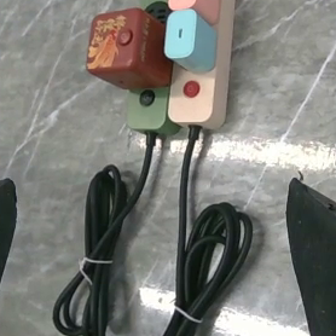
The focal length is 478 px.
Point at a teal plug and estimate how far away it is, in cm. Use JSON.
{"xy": [190, 38], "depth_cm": 39.1}
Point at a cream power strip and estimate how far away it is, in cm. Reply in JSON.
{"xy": [192, 94], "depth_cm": 43.0}
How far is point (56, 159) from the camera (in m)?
0.54
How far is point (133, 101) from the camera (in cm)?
46.4
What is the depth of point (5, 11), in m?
0.64
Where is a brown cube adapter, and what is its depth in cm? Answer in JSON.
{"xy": [128, 48], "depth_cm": 40.0}
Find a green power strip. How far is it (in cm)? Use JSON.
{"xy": [151, 106], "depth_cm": 45.2}
